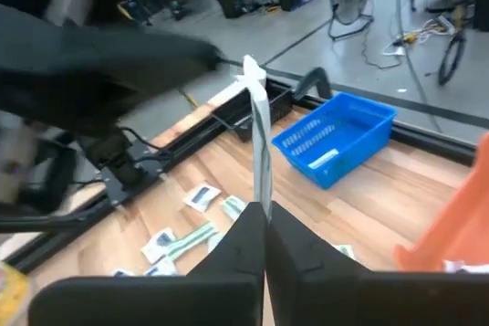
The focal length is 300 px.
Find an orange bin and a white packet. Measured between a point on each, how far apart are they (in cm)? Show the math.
Orange bin: at (477, 234), depth ≈ 30.1 cm
White packet: at (203, 194), depth ≈ 52.9 cm
Difference across the image ≈ 30.5 cm
Depth difference = 52.9 − 30.1 = 22.8 cm
Distance = √(difference across the image² + depth difference²) = √(30.5² + 22.8²) = 38.1 cm
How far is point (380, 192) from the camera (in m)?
0.389
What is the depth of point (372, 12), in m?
2.867
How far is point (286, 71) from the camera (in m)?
2.712
